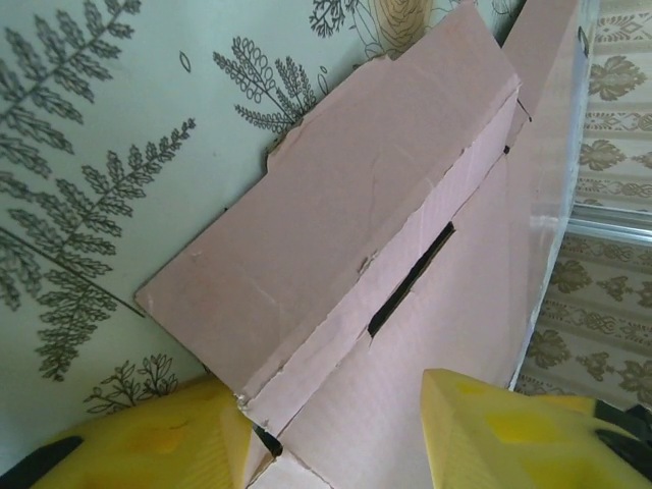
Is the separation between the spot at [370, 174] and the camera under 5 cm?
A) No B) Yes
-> A) No
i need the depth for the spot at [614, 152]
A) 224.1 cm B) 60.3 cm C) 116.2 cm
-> B) 60.3 cm
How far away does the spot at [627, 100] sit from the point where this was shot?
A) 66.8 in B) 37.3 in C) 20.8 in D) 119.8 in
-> C) 20.8 in
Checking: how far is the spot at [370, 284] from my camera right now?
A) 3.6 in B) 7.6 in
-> A) 3.6 in
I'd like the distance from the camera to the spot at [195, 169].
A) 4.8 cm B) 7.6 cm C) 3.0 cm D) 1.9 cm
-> B) 7.6 cm
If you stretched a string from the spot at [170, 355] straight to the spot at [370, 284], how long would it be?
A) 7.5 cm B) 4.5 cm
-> B) 4.5 cm
